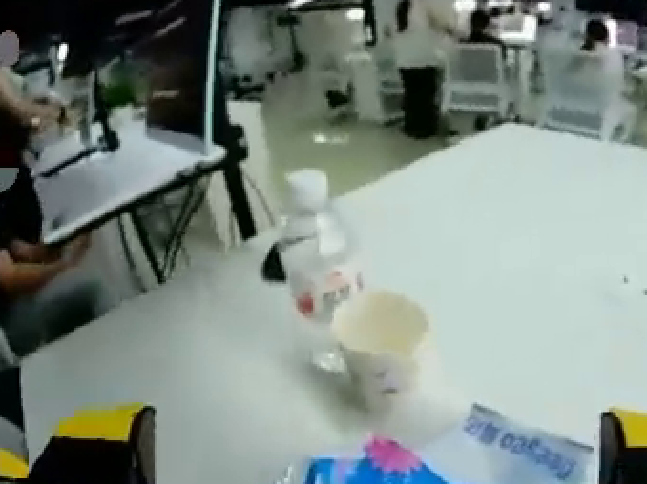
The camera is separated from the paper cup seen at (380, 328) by 29.0 centimeters.
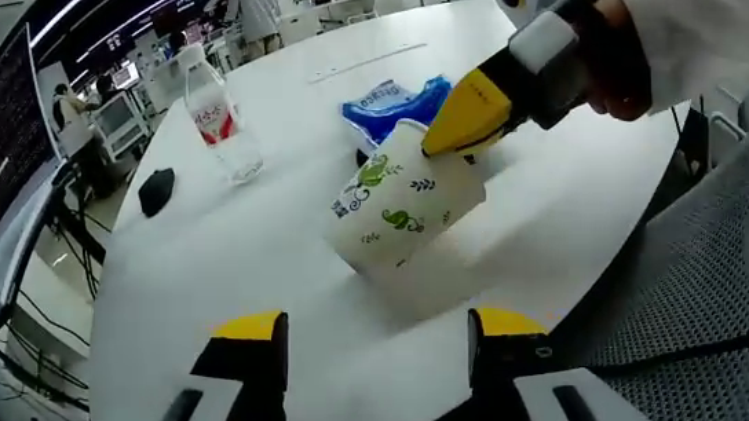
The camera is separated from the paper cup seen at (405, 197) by 14.7 centimeters.
